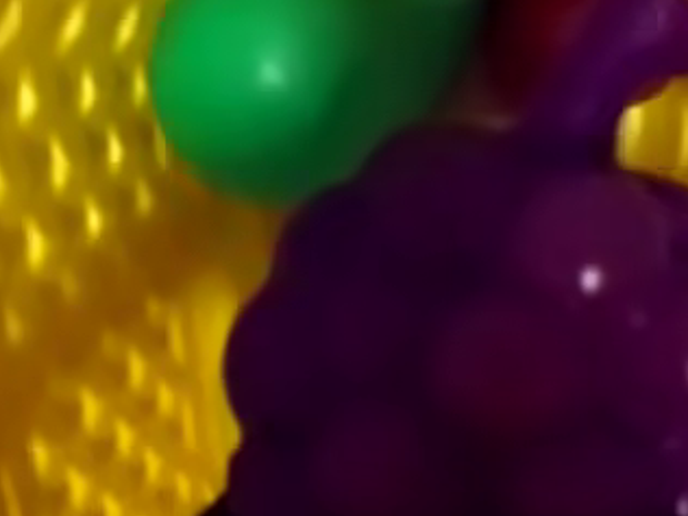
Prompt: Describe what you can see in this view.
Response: A dark purple, bumpy object that looks like a bunch of grapes fills much of the view, with a smooth, rounded green object above it. Behind them is a shiny yellow textured surface, possibly the inside of a basket, and there is a dark red patch near the top. The picture is close up and blurry.

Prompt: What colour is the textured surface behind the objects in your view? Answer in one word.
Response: Yellow

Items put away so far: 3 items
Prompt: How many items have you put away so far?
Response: 3 items

Prompt: Say the depth of the point at <288, 64>. Reply in plain English.
Response: About 17.0 cm.

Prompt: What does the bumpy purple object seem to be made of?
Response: Shiny plastic, it seems

